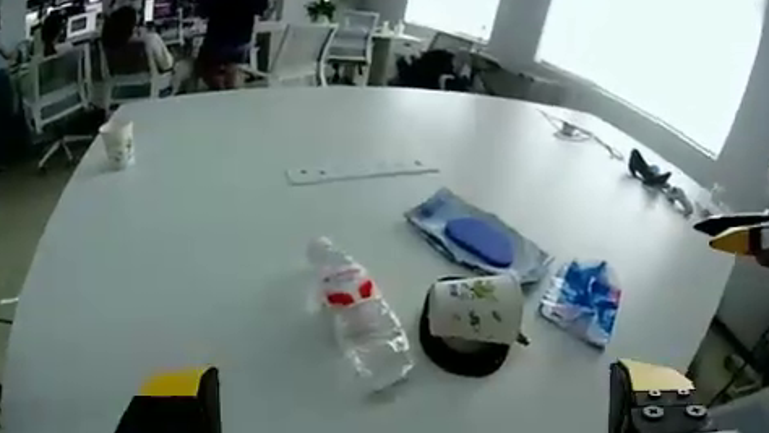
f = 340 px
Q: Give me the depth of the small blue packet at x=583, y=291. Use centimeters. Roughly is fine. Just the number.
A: 42
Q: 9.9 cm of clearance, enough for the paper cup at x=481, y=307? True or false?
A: true
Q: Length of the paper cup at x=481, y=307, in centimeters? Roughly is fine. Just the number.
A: 9
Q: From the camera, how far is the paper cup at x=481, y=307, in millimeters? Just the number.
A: 304
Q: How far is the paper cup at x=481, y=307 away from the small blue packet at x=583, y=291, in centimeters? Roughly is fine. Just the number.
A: 21
